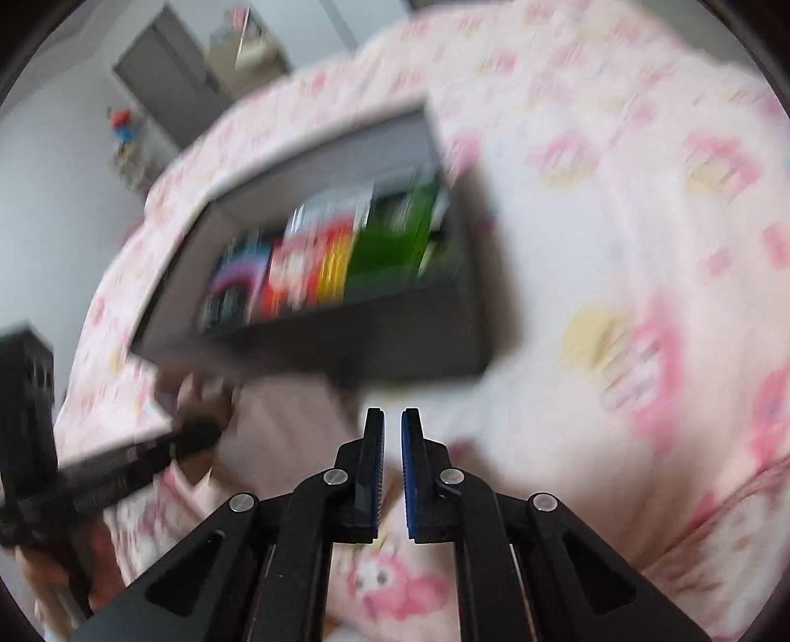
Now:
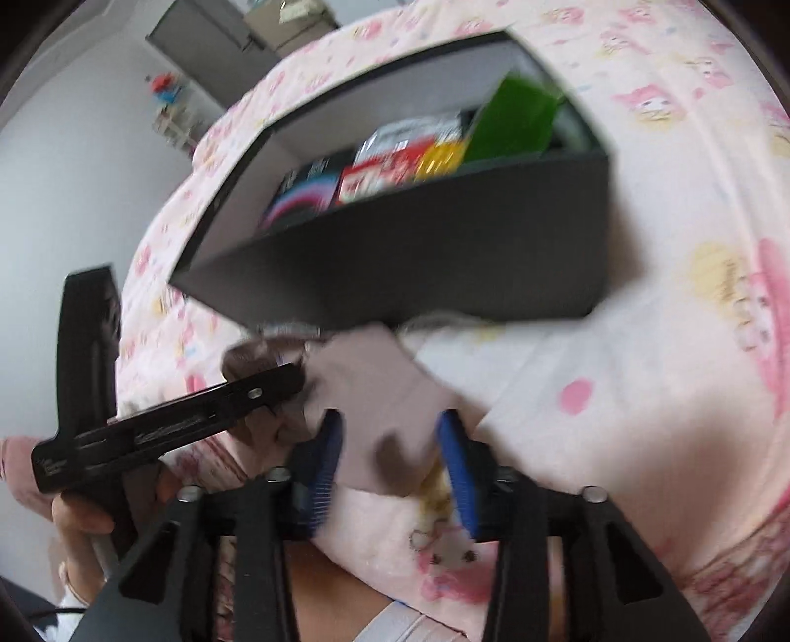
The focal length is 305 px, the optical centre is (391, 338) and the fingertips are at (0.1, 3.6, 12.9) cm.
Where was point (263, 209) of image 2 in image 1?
[208, 275]
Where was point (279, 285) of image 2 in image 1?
[218, 364]
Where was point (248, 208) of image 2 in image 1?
[192, 283]
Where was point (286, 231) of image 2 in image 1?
[220, 335]
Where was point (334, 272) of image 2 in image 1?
[259, 357]
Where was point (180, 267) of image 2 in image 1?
[137, 339]
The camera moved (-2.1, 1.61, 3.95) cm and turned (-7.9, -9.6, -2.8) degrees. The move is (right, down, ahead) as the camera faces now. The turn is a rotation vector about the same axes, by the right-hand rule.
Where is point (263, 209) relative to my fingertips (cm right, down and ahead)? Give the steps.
In image 1: (208, 275)
Lens distortion: too large to triangulate
Depth: about 24.8 cm
Right of the camera: about -11.9 cm
Down from the camera: about -12.0 cm
From the fingertips = (right, down, depth) - fingertips = (-11.9, -12.0, 24.8) - (0.1, 3.6, 12.9) = (-12.0, -15.6, 11.9) cm
Between the fingers? no
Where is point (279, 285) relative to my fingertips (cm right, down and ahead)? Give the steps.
In image 1: (218, 364)
Lens distortion: too large to triangulate
Depth: about 15.6 cm
Right of the camera: about -6.1 cm
Down from the camera: about -2.8 cm
From the fingertips = (right, down, depth) - fingertips = (-6.1, -2.8, 15.6) - (0.1, 3.6, 12.9) = (-6.2, -6.4, 2.7) cm
Between the fingers? no
